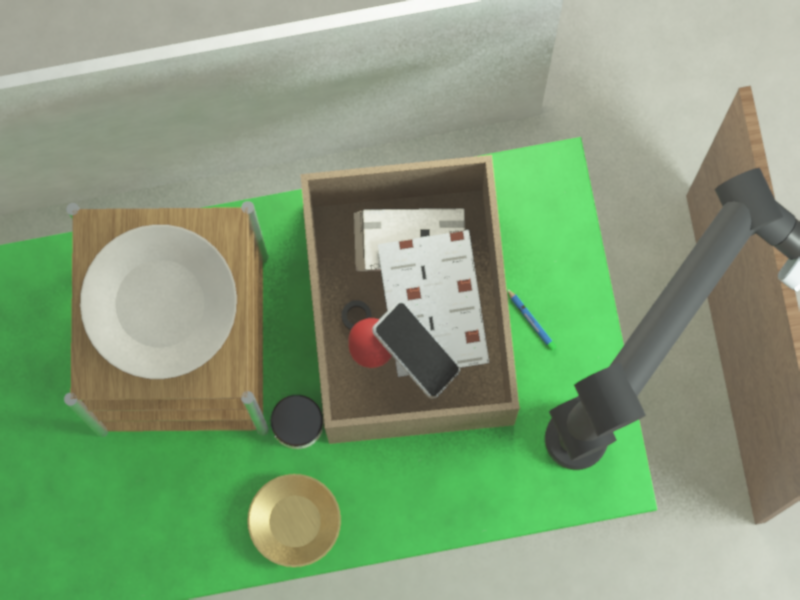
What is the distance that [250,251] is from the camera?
4178 millimetres

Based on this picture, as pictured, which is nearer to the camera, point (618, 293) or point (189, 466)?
point (189, 466)

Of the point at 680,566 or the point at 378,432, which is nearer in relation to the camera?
the point at 378,432

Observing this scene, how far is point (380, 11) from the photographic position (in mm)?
4374

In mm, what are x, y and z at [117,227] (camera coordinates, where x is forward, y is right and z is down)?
(4049, -419, -107)

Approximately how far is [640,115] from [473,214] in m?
0.908

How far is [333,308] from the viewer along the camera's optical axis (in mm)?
4443

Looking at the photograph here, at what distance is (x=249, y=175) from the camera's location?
5264mm

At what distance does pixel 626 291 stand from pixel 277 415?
1069 mm

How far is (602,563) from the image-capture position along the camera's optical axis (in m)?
5.139

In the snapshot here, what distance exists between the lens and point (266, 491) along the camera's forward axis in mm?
4380

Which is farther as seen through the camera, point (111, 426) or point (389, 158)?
point (389, 158)

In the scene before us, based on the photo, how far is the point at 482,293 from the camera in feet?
14.587

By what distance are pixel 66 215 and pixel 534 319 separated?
3.952ft

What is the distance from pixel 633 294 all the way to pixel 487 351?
853 millimetres

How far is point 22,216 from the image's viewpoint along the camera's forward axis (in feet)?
17.233

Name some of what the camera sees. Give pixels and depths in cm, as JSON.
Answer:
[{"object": "plate", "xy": [158, 301], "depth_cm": 402.6}, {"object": "phone", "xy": [416, 349], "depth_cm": 424.1}]

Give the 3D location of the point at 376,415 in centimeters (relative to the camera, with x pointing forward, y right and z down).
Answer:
(441.4, -3.8, 18.7)
